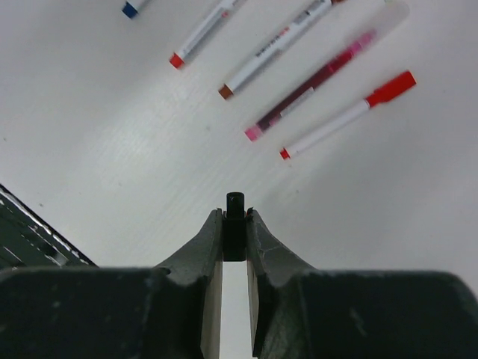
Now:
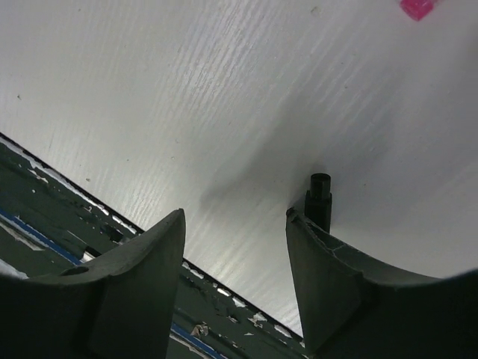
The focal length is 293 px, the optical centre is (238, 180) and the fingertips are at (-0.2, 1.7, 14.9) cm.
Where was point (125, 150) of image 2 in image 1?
[79, 186]
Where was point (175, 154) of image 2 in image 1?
[117, 192]
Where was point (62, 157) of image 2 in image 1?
[24, 186]
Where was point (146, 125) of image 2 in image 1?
[101, 171]
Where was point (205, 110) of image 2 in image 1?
[143, 168]
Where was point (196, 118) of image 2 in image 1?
[136, 171]
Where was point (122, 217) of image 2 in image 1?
[61, 236]
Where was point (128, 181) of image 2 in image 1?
[76, 208]
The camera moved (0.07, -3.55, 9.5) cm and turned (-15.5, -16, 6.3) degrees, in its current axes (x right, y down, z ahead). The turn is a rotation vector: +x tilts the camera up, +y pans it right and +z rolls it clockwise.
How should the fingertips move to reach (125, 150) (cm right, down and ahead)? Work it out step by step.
In image 1: (79, 186)
Lens distortion: small
Without the rotation = (79, 186) rotated by (15.5, 16, -6.3) degrees = (168, 120)
Shift in x = 168 - 125 = 43 px
Pixels from centre = 168 - 238 = -70 px
Depth = (focal length · move right - pixels from centre · move ahead) / shift = (293 · 0.07 - (-70) · 9.5) / 43 = (20.51 - (-665)) / 43 = 685.51 / 43 = 15.9 cm
Right of the camera = (x - centre x) · depth / focal length = (125 - 238) · 15.9 / 293 = -6.1 cm
Down from the camera = (y - centre y) · depth / focal length = (150 - 180) · 15.9 / 293 = -1.6 cm
Offset = (right, down, depth) - fingertips = (-6.1, -1.6, 15.9) - (-0.2, 1.7, 14.9) = (-5.9, -3.3, 1.0) cm
Between the fingers? no
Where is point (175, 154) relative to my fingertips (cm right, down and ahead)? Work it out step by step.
In image 1: (117, 192)
Lens distortion: small
Without the rotation = (117, 192) rotated by (15.5, 16, -6.3) degrees = (201, 122)
Shift in y = 122 - 154 = -32 px
Pixels from centre = 122 - 180 = -58 px
Depth = (focal length · move down - pixels from centre · move ahead) / shift = (293 · (-3.55) - (-58) · 9.5) / (-32) = (-1040.15 - (-551)) / (-32) = -489.15 / (-32) = 15.3 cm
Right of the camera = (x - centre x) · depth / focal length = (175 - 238) · 15.3 / 293 = -3.3 cm
Down from the camera = (y - centre y) · depth / focal length = (154 - 180) · 15.3 / 293 = -1.4 cm
Offset = (right, down, depth) - fingertips = (-3.3, -1.4, 15.3) - (-0.2, 1.7, 14.9) = (-3.1, -3.1, 0.4) cm
Between the fingers? no
